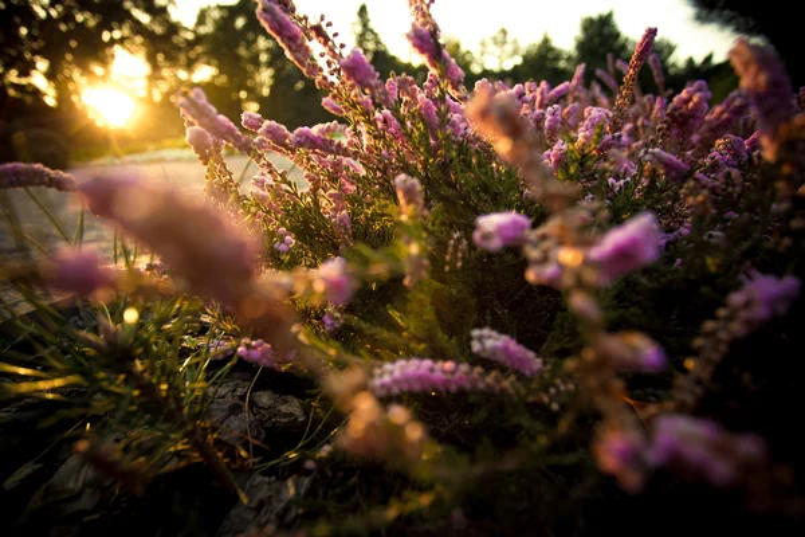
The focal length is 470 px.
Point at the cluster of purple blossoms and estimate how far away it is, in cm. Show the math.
Location: (680, 453)
Edge pixels: (593, 451), (766, 453)
Size in the image = sqrt((766 - 593)^2 + (453 - 451)^2) = 173 px
True size ≈ 4.4 cm
Depth = focal length * true size / size in the image = 470 * 4.4 / 173 = 12.0 cm
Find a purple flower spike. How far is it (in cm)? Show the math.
Location: (628, 247)
Edge pixels: (600, 266), (659, 224)
Size in the image = sqrt((659 - 600)^2 + (266 - 224)^2) = 72 px
True size ≈ 2.1 cm
Depth = focal length * true size / size in the image = 470 * 2.1 / 72 = 13.7 cm
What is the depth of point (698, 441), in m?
0.116
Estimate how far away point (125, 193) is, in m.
0.148
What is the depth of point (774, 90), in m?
0.173
